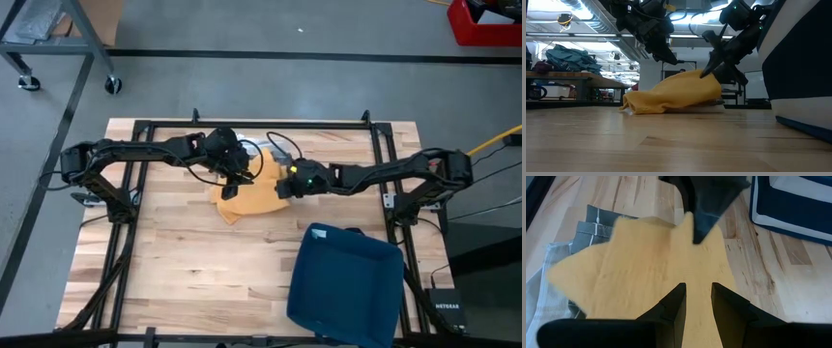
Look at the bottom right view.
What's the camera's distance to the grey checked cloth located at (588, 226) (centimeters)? 22.9
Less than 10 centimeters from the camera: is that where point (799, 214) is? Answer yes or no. no
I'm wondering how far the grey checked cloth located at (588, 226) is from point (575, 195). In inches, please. 7.1
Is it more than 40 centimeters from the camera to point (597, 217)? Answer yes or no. no
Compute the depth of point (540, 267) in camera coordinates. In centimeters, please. 26.0
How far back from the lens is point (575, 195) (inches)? 13.6
